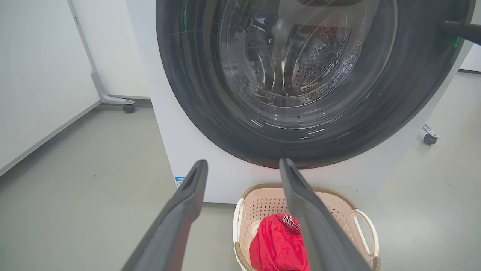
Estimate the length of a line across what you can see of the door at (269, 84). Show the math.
Physical size: about 47.4 cm
Opposite edges: (170, 84), (440, 84)
Apparent size = 440 - 170 = 270 px
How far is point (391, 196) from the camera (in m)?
0.658
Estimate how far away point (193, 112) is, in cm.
36.9
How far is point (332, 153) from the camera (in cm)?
40.6
